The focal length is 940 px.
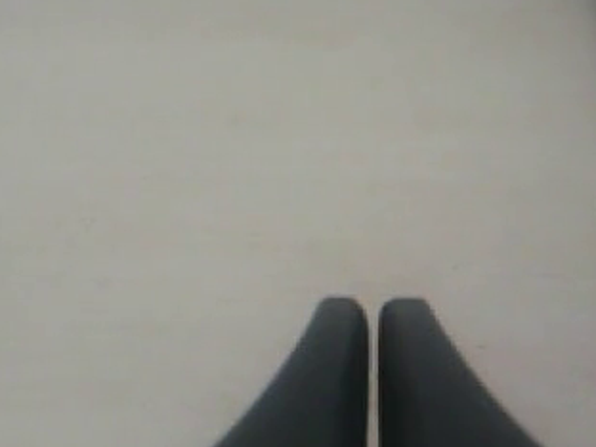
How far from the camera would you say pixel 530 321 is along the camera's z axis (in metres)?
0.391

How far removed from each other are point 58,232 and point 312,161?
130mm

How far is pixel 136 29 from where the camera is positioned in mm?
630

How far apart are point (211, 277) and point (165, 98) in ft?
0.548

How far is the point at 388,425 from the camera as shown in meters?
0.089

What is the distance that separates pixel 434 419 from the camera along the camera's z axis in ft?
0.273

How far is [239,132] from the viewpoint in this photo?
0.520 meters

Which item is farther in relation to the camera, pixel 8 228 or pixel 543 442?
pixel 8 228

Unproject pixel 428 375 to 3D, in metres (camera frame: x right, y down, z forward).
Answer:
(0.013, 0.015, 0.092)

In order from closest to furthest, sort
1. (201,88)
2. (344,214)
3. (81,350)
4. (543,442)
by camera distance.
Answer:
(543,442)
(81,350)
(344,214)
(201,88)

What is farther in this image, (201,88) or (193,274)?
(201,88)

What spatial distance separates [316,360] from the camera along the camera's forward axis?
0.097 meters

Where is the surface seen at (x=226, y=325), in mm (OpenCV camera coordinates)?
(-29, 42, 400)

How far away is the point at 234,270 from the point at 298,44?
22.5cm

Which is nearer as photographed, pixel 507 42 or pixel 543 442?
pixel 543 442

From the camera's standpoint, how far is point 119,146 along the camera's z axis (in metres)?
0.515

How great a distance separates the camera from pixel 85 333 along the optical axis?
40.1 centimetres

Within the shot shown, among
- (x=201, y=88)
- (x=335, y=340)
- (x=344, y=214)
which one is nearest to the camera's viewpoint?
(x=335, y=340)

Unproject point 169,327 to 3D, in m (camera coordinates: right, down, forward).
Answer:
(-0.053, 0.043, 0.402)

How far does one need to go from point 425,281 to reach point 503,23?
0.272 m

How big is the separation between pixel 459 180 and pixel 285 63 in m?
0.161

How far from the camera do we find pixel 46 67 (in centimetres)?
59.0

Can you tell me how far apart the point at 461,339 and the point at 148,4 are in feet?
1.249
